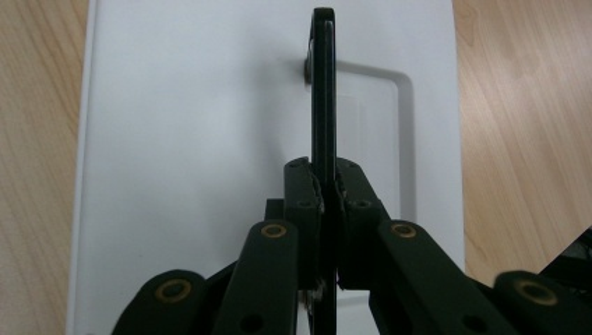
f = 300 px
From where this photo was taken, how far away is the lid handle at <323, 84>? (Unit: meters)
The z-distance from the camera to the lid handle at <323, 84> is 0.090 meters.

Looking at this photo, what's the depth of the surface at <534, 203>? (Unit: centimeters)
Looking through the camera, the surface at <534, 203> is about 22.1 centimeters away.

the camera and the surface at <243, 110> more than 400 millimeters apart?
No

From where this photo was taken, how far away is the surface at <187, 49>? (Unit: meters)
Measured from the camera, the surface at <187, 49> is 0.144 meters away.

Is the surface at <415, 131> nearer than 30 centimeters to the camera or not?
Yes

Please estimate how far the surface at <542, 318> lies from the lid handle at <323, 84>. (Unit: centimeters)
A string stretched from the surface at <542, 318> to the lid handle at <323, 84> would measure 7.2 centimeters.

